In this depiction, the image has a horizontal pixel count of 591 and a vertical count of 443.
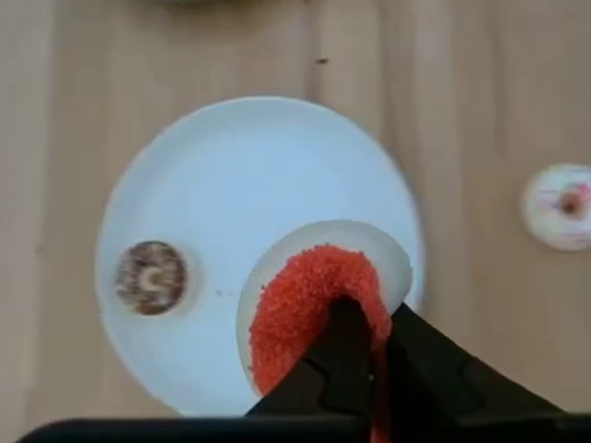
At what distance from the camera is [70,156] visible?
1.117ft

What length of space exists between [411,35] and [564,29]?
0.10m

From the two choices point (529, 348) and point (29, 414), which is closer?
point (529, 348)

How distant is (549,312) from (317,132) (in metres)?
0.18

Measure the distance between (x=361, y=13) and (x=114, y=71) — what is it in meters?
0.18

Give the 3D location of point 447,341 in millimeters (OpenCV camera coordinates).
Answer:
(26, 21, 79)

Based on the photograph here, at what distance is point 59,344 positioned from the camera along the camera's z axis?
1.047ft

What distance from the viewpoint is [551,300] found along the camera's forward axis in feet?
0.87

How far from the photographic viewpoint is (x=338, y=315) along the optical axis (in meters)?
0.09

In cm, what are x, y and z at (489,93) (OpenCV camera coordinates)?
(12.3, -8.2, 29.2)

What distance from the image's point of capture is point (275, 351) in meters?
0.10

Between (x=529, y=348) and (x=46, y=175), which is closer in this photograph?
(x=529, y=348)

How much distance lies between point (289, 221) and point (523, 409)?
244 mm

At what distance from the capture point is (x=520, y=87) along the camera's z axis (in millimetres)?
289

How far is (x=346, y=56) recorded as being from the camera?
314 millimetres

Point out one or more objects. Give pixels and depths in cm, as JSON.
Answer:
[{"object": "brown donut", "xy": [152, 276], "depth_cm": 29.3}, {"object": "white donut", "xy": [571, 205], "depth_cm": 25.7}, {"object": "white plate", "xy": [218, 156], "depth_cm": 30.8}, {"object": "red donut", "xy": [296, 306], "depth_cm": 10.1}]

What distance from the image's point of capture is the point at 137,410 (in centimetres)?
30.1

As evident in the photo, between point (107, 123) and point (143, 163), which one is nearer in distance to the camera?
point (143, 163)
